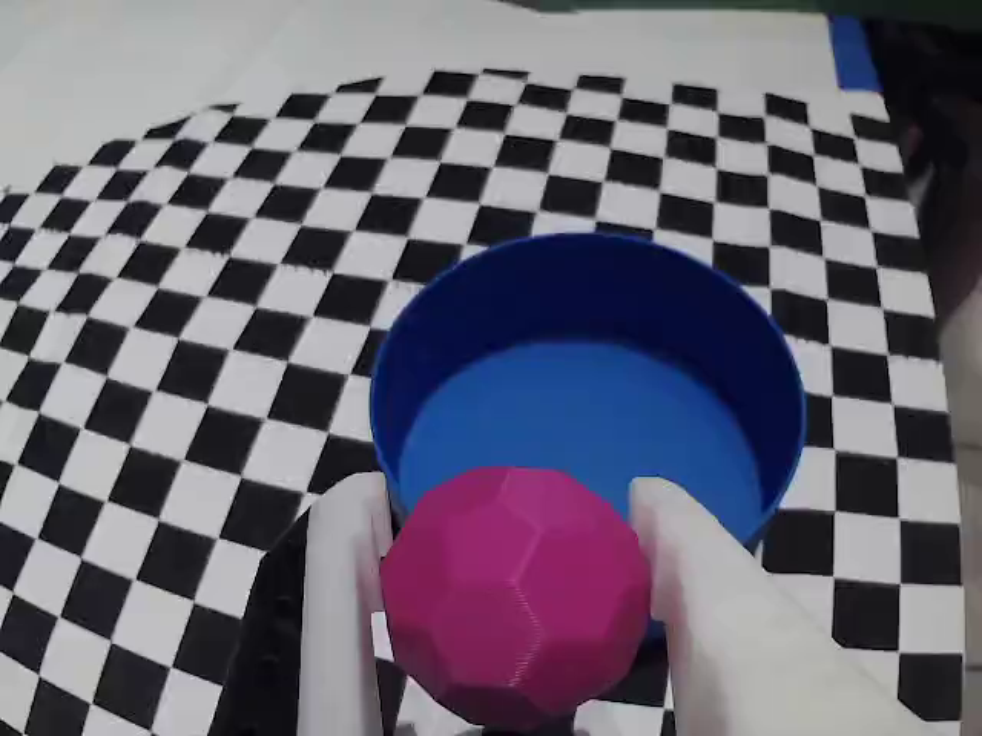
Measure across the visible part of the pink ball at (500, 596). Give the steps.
True span ≈ 3.5 cm
Opposite edges: (382, 596), (648, 596)
Apparent span = 648 - 382 = 266 px
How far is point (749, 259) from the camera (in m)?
0.28
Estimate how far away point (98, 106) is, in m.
0.33
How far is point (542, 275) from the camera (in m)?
0.23
